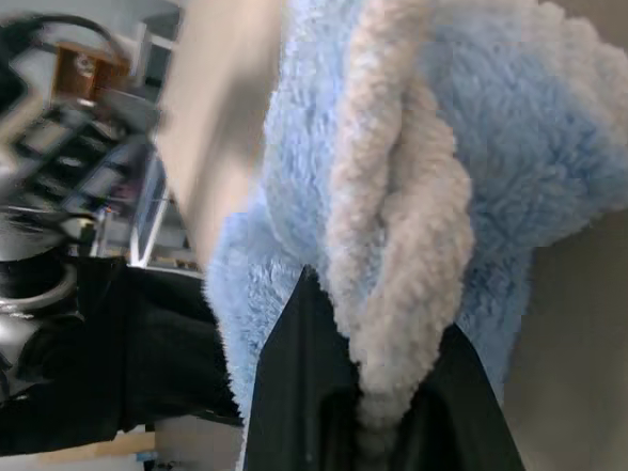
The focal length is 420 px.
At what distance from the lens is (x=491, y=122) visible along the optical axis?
0.215 ft

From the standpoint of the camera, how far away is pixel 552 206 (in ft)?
0.231

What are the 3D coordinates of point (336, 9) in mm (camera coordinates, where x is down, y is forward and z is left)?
(-37, 67, -4)

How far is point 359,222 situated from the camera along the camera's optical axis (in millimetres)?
58

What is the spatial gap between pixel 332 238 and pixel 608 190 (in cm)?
4.6

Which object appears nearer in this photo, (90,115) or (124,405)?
(90,115)

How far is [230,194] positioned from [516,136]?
0.903 feet

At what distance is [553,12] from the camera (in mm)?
66

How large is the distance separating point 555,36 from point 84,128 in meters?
0.238

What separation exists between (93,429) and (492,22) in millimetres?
843

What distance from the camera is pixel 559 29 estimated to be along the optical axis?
65 mm

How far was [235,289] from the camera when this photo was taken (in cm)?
10.3

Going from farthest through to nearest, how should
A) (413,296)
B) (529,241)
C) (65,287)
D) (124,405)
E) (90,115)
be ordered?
(124,405) > (65,287) > (90,115) > (529,241) > (413,296)

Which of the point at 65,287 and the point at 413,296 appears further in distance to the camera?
the point at 65,287

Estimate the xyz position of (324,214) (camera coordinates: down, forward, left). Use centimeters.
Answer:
(-0.3, 6.8, -0.2)

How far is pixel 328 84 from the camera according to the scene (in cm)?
6.7

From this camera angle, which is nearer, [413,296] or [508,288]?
[413,296]

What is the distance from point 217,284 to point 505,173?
7.1cm

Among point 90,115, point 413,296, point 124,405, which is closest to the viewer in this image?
point 413,296

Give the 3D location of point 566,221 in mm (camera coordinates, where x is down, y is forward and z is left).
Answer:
(-2, 73, -44)

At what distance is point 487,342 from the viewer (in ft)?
0.276

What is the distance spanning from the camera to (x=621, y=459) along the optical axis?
0.083m
